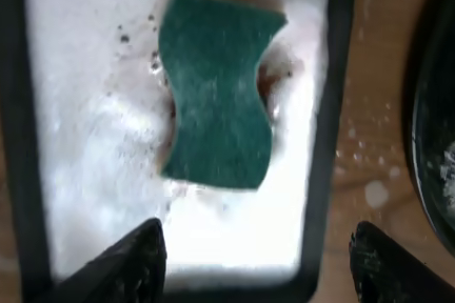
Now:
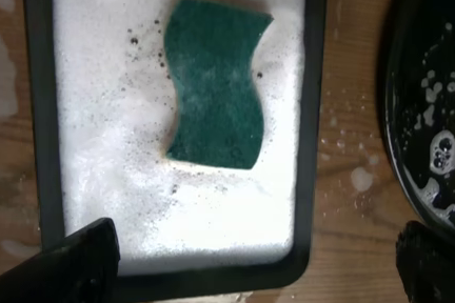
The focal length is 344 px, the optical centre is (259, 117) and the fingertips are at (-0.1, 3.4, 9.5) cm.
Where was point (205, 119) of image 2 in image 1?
[206, 136]
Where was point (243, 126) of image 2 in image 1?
[249, 144]
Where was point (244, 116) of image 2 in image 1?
[251, 132]
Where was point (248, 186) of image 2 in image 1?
[252, 203]
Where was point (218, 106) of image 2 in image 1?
[220, 122]
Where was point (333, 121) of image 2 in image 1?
[351, 132]
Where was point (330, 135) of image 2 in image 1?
[347, 147]
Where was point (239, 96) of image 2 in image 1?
[245, 110]
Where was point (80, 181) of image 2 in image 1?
[64, 198]
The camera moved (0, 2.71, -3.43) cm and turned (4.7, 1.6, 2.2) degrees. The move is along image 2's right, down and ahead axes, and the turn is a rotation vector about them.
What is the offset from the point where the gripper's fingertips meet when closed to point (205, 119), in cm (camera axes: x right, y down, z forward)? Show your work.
In image 1: (206, 136)
Lens distortion: small
Without the rotation = (206, 136) rotated by (-4.7, -1.6, -2.2) degrees = (197, 167)
Disparity in y = 167 - 119 = 48 px
Pixels from centre = 167 - 117 = 50 px
Depth = (focal length * move down - pixels from centre * move ahead) / disparity = (344 * 2.71 - 50 * (-3.43)) / 48 = (932.24 - (-171.5)) / 48 = 1103.74 / 48 = 23.0 cm
Right of the camera = (x - centre x) * depth / focal length = (205 - 259) * 23.0 / 344 = -3.6 cm
Down from the camera = (y - centre y) * depth / focal length = (119 - 117) * 23.0 / 344 = 0.1 cm
From the fingertips = (right, down, depth) - fingertips = (-3.6, 0.1, 23.0) - (-0.1, 3.4, 9.5) = (-3.5, -3.3, 13.5) cm
Between the fingers? no
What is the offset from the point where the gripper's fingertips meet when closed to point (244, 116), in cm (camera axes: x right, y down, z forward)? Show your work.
In image 1: (251, 132)
Lens distortion: small
Without the rotation = (251, 132) rotated by (-4.7, -1.6, -2.2) degrees = (242, 161)
Disparity in y = 161 - 116 = 45 px
Pixels from centre = 161 - 117 = 44 px
Depth = (focal length * move down - pixels from centre * move ahead) / disparity = (344 * 2.71 - 44 * (-3.43)) / 45 = (932.24 - (-150.92)) / 45 = 1083.16 / 45 = 24.1 cm
Right of the camera = (x - centre x) * depth / focal length = (244 - 259) * 24.1 / 344 = -1.1 cm
Down from the camera = (y - centre y) * depth / focal length = (116 - 117) * 24.1 / 344 = -0.1 cm
From the fingertips = (right, down, depth) - fingertips = (-1.1, -0.1, 24.1) - (-0.1, 3.4, 9.5) = (-1.0, -3.5, 14.6) cm
Between the fingers? no
